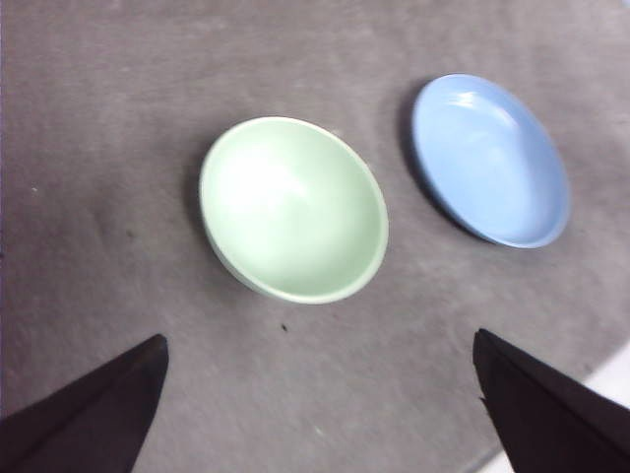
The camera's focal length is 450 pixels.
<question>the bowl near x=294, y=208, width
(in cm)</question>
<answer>14.2 centimetres</answer>
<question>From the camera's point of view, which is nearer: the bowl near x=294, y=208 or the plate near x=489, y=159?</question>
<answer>The bowl</answer>
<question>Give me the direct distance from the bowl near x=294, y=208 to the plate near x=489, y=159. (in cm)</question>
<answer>26.1 centimetres</answer>
